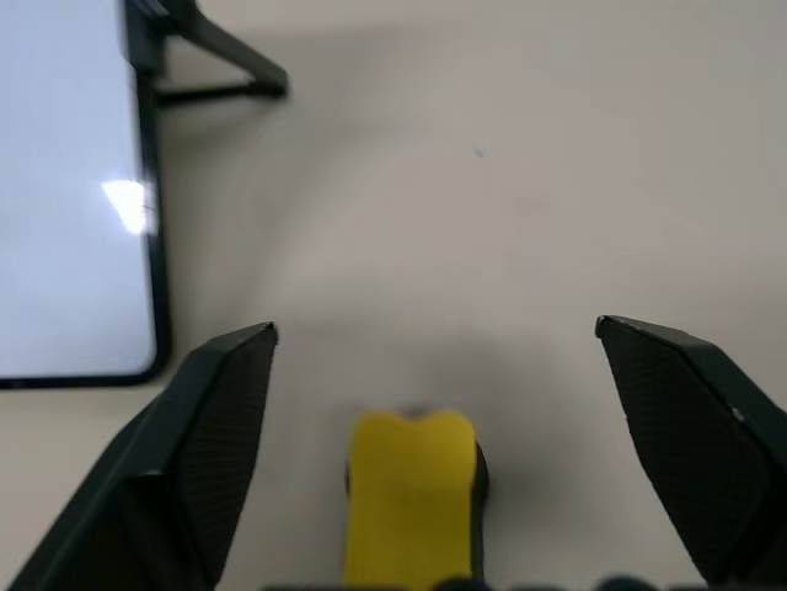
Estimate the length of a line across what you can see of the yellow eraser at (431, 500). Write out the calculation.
True size ≈ 3.6 cm
Edges: (348, 496), (484, 504)
Size in the image = √((484 − 348)² + (504 − 496)²) = 136 px
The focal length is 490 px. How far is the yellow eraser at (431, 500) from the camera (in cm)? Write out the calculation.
Depth = focal length × true size ÷ size in the image = 490 × 3.6 ÷ 136 = 13.0 cm
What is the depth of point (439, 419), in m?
0.13
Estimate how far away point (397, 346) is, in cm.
15.3
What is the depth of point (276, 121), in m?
0.17
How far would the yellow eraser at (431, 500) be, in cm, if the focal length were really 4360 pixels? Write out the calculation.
Depth = focal length × true size ÷ size in the image = 4360 × 3.6 ÷ 136 = 115.4 cm
